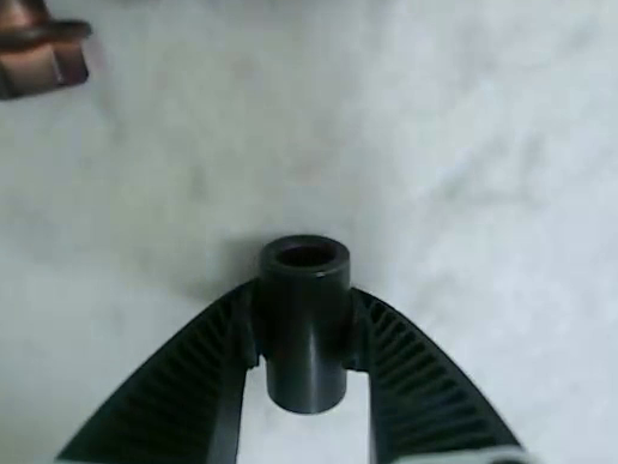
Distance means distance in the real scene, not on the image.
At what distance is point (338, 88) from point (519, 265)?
61 mm

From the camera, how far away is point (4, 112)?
4.76 inches

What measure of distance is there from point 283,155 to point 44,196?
0.183ft

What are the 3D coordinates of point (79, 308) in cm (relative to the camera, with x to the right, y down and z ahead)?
(-5.8, 1.9, 13.9)

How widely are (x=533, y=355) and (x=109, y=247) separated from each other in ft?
0.36

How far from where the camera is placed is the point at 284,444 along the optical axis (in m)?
0.16

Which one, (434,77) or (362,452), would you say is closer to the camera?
(434,77)

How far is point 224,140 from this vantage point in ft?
0.40

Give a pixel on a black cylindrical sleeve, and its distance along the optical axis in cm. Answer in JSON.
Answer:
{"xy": [304, 339], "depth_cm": 12.2}

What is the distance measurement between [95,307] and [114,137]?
0.04m

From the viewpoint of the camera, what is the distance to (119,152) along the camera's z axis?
0.404 ft

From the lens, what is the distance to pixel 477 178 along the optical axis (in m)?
0.12

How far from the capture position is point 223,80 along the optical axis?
0.383 ft

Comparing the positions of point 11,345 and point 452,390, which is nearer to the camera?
point 452,390

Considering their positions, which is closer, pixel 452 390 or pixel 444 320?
pixel 452 390

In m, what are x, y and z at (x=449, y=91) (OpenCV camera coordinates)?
(0.030, -0.030, 0.116)

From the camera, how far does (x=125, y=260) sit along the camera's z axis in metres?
0.13

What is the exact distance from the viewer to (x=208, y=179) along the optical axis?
0.411 feet
